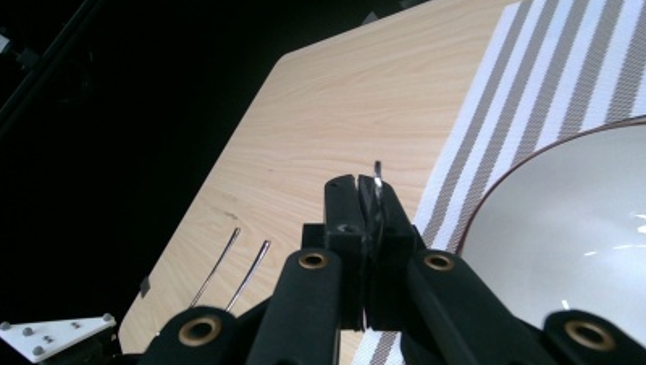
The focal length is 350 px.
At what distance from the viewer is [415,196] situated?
290 mm

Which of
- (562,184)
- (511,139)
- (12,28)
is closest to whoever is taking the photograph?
(562,184)

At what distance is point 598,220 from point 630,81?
11.7cm

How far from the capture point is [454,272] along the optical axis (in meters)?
0.068

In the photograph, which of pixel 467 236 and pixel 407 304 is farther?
pixel 467 236

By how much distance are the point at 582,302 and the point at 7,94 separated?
1242 millimetres

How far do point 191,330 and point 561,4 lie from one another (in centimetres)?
35.6

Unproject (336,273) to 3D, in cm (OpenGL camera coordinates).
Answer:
(0.3, -1.7, -6.8)

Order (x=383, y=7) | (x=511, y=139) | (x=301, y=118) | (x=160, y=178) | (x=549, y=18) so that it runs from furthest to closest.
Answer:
(x=383, y=7) → (x=160, y=178) → (x=301, y=118) → (x=549, y=18) → (x=511, y=139)

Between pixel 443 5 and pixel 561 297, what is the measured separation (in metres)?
0.351

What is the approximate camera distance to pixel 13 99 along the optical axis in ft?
2.973

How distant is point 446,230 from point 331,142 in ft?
0.660

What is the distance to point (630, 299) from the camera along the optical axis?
0.526ft

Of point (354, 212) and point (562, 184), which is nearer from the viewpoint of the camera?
point (354, 212)

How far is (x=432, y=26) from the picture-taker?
1.301 feet

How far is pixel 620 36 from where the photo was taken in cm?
23.5

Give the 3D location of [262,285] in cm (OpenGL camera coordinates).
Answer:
(-6.5, -11.0, -37.8)

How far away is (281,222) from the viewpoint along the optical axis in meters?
0.411

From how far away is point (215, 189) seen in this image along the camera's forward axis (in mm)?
609

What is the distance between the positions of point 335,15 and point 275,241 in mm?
1224

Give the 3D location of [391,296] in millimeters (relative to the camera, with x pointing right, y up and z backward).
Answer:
(15, -25, -79)

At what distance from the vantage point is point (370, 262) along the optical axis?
0.079 metres

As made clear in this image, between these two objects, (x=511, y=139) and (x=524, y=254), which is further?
(x=511, y=139)
